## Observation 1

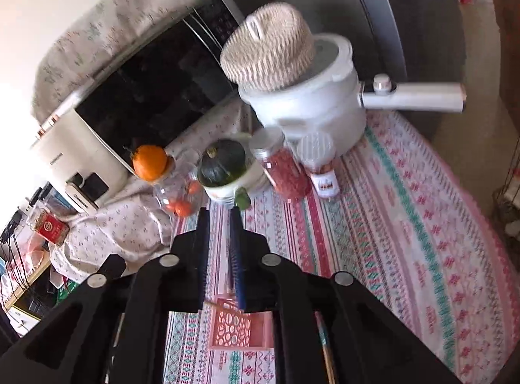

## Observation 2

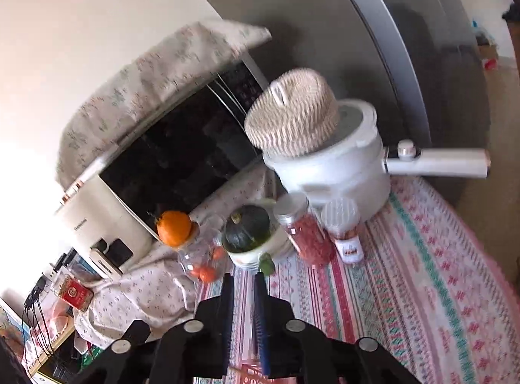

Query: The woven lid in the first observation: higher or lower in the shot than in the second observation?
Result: Higher
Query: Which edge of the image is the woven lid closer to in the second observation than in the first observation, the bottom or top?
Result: Bottom
